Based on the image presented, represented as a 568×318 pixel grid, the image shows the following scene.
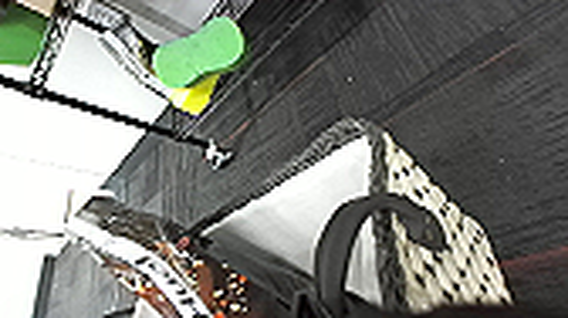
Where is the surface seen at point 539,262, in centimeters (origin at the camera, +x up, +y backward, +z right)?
(-14.5, -42.3, 38.1)

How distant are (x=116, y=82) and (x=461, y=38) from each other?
115.9 cm

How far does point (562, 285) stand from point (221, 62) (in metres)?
0.720

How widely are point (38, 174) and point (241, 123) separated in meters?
1.236

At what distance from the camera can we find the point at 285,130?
34.91 inches

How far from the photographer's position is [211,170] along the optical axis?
114.0 centimetres

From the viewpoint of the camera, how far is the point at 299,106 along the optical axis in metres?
0.866

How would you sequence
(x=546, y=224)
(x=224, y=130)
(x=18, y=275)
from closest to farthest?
(x=546, y=224) < (x=224, y=130) < (x=18, y=275)

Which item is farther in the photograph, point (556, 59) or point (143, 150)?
point (143, 150)

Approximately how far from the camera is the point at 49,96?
28.07 inches

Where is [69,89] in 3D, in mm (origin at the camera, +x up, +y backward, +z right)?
(285, -1160, -816)

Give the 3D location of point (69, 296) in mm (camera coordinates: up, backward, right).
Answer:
(-959, -2094, -1474)

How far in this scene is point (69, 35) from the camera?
966mm

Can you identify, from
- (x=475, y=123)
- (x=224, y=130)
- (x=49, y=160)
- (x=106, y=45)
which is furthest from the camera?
(x=49, y=160)

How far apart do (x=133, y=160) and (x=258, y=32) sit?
1.086m

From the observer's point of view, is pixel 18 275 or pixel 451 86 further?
pixel 18 275

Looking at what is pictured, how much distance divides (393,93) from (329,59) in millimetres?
242

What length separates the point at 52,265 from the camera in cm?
258.4

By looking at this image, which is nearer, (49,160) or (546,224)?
(546,224)

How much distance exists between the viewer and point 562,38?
461 millimetres

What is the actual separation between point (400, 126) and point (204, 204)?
76.0 cm

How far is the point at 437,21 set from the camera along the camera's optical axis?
0.616 meters

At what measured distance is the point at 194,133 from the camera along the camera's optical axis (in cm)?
130.6
